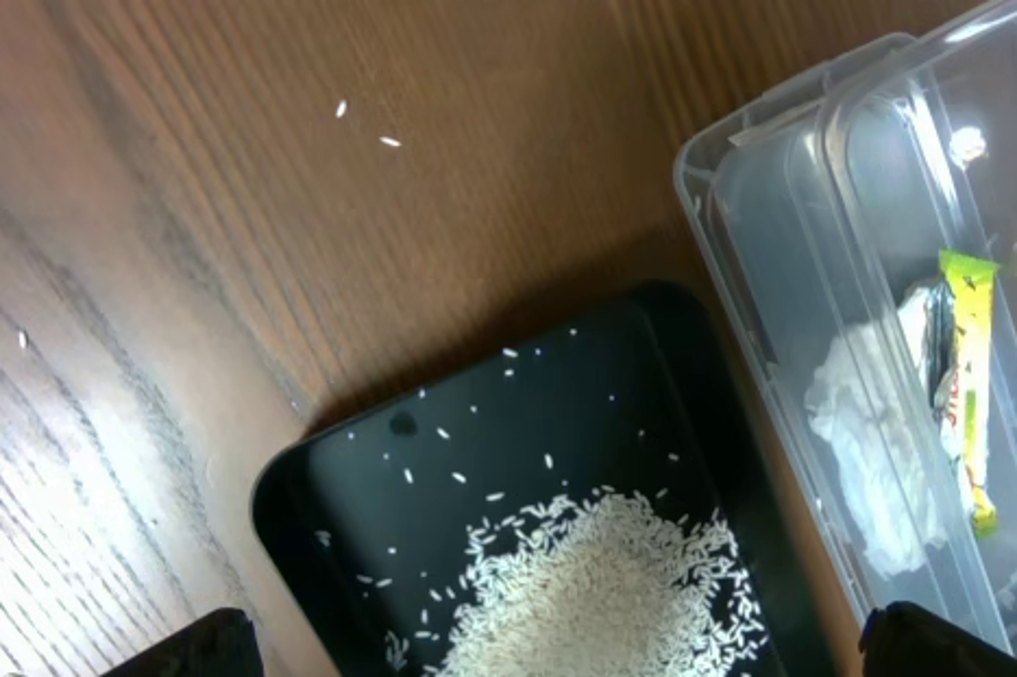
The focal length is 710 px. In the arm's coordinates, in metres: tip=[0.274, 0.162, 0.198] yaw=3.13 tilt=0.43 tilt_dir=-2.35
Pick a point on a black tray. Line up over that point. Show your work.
Black tray: at (613, 399)
Where the gripper would land: (400, 403)
Gap right in the picture ~ 0.094 m
Gap up in the picture ~ -0.003 m
Picture right, in the arm's axes = (cos(yaw), sin(yaw)) = (cos(3.13), sin(3.13)) = (-1.000, 0.012)
Picture up, in the arm's axes = (-sin(yaw), cos(yaw)) = (-0.012, -1.000)
Move = gap right * picture right + gap up * picture up = 0.094 * (-1.000, 0.012) + (-0.003) * (-0.012, -1.000) = (-0.094, 0.004) m
New position = tip + move = (0.274, 0.162) + (-0.094, 0.004) = (0.180, 0.166) m
Length of the move = sqrt((-0.094)**2 + 0.004**2) = 0.094 m
Already lined up (within 0.02 m)? 0.094 >= 0.02, so no
